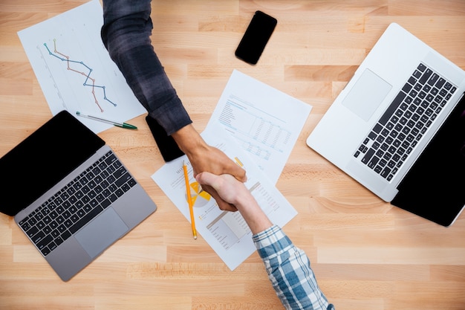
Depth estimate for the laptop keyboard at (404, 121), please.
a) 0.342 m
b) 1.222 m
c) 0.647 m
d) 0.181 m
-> b)
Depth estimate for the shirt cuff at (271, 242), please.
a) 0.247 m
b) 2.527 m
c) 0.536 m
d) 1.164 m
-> d)
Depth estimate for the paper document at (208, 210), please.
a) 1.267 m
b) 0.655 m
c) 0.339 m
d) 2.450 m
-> a)
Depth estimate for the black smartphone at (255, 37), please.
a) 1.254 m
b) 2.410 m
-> a)
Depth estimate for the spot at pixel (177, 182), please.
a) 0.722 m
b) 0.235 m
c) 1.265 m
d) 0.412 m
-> c)
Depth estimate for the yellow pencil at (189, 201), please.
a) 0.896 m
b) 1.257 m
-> b)
